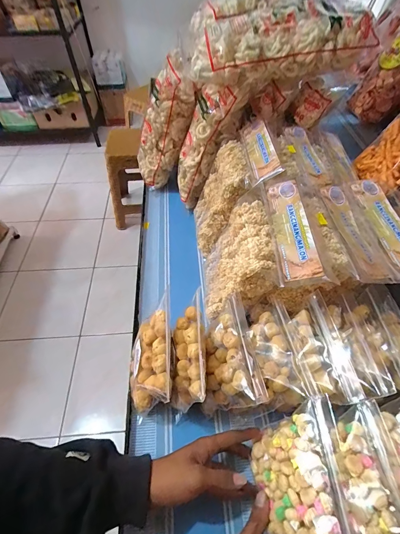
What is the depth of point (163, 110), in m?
0.65
